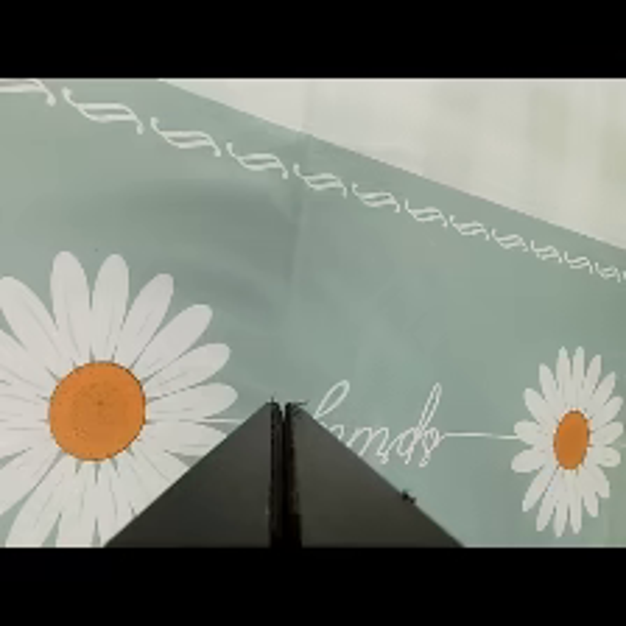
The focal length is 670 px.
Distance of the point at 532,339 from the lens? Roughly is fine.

~41 centimetres

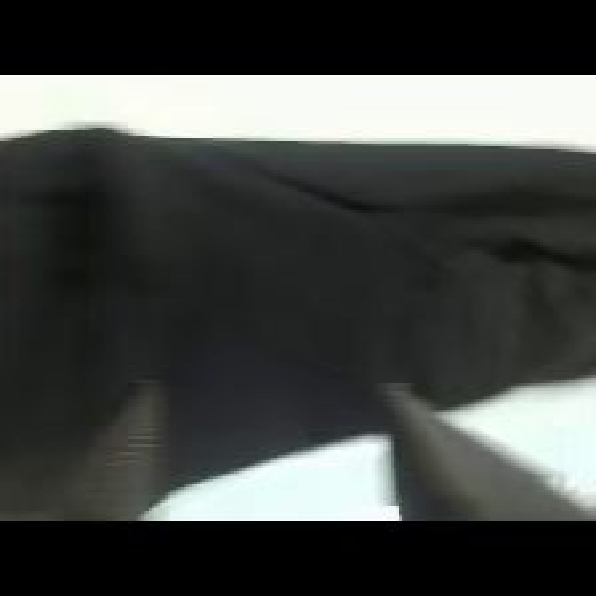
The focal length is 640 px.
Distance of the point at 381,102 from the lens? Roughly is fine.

~34 centimetres

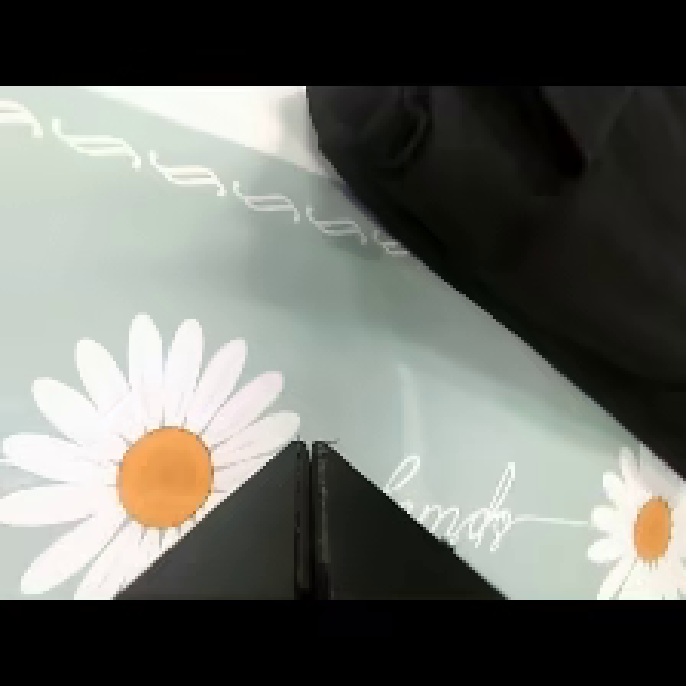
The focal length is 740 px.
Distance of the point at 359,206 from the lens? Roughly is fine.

~32 centimetres

